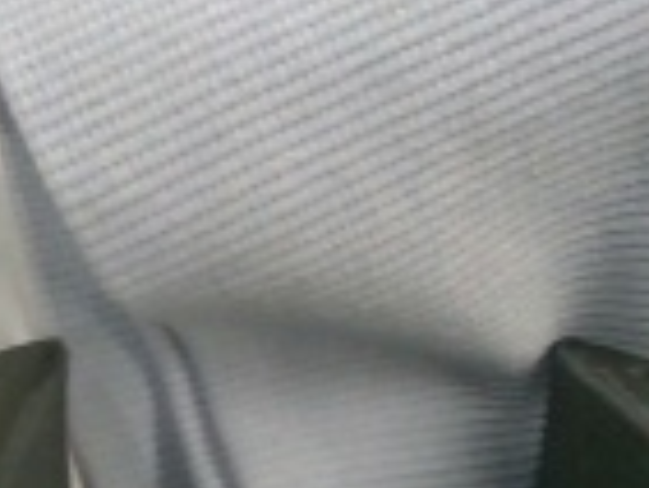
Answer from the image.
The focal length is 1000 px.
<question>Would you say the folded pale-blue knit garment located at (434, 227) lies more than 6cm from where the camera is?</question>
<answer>yes</answer>
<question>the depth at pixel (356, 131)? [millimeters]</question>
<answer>101mm</answer>
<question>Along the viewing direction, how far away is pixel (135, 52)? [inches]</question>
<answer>3.9in</answer>
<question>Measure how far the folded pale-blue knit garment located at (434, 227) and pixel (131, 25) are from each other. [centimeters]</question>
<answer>3.7cm</answer>
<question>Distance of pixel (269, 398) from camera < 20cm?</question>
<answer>yes</answer>
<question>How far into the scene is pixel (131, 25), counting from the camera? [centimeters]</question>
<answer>10.0cm</answer>
